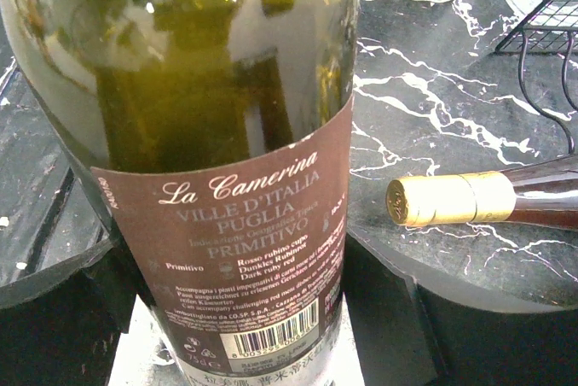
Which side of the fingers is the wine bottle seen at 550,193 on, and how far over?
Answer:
For the wine bottle seen at 550,193: 176 millimeters to the right.
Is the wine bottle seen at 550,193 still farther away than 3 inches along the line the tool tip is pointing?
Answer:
no
